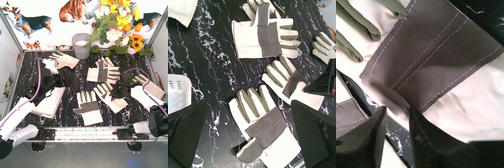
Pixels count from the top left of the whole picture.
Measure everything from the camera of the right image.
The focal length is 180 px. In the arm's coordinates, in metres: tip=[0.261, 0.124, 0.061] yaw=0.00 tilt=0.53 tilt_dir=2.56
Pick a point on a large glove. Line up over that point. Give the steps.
Large glove: pixel (438, 55)
Spot straight below the gripper: (416, 86)
Error right in the image ≈ 0.018 m
Error up in the image ≈ 0.036 m
Image right, in the arm's axes = (cos(yaw), sin(yaw)) = (cos(0.00), sin(0.00)) = (1.000, 0.000)
Image up, in the arm's axes = (-sin(yaw), cos(yaw)) = (0.000, 1.000)
Move = error right × image right + error up × image up = 0.018 × (1.000, 0.000) + 0.036 × (0.000, 1.000) = (0.018, 0.036) m
Goal = tip + move = (0.261, 0.124) + (0.018, 0.036) = (0.279, 0.160) m
Distance to move = √(0.018² + 0.036²) = 0.040 m
Lined up to begin with (within 0.02 m)? 0.040 ≥ 0.02, so no
